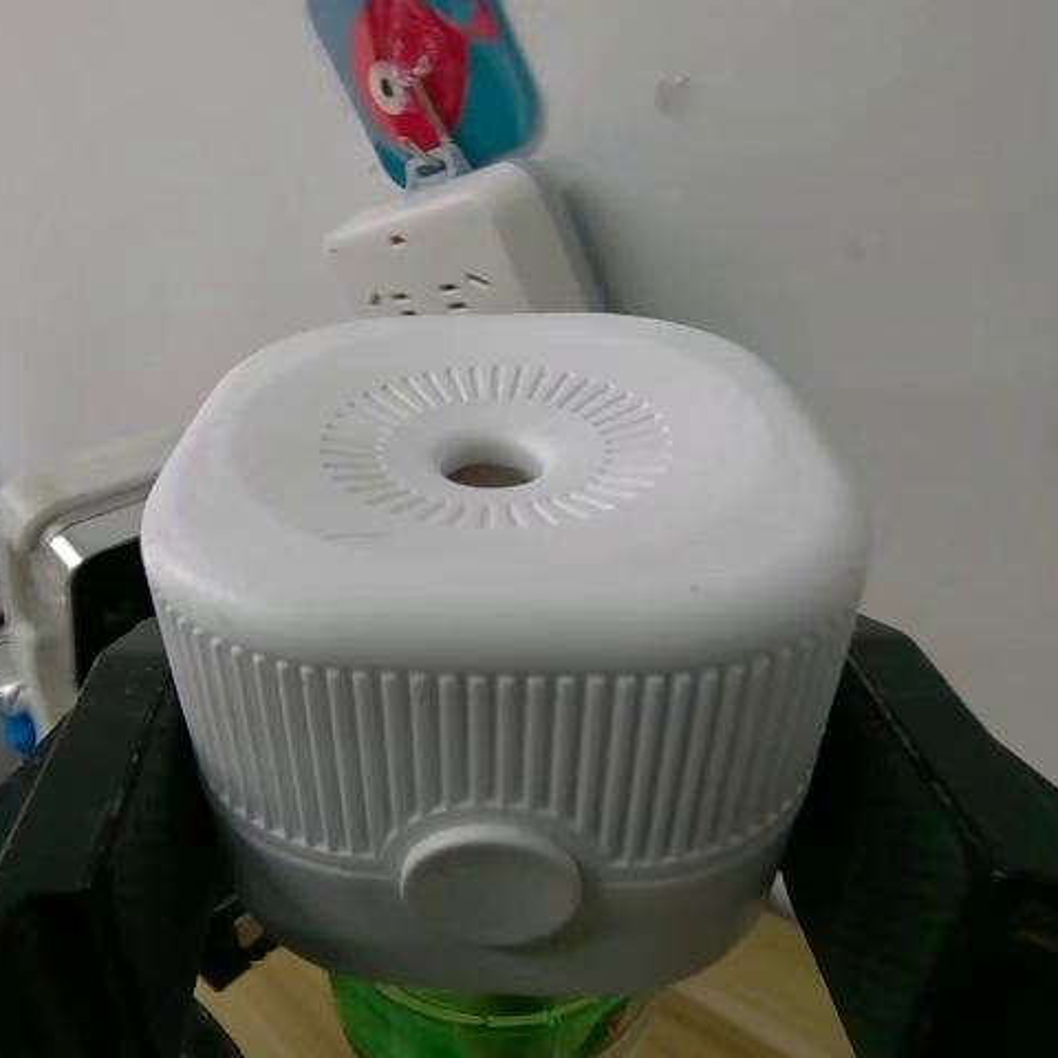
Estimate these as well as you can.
(1) Which of the two, the green liquid bottle or the white mosquito repellent heater, is further from the camera?
(a) the white mosquito repellent heater
(b) the green liquid bottle
Solution: (b)
(2) I need the width of the white mosquito repellent heater.
(a) 5.0 cm
(b) 2.6 cm
Solution: (a)
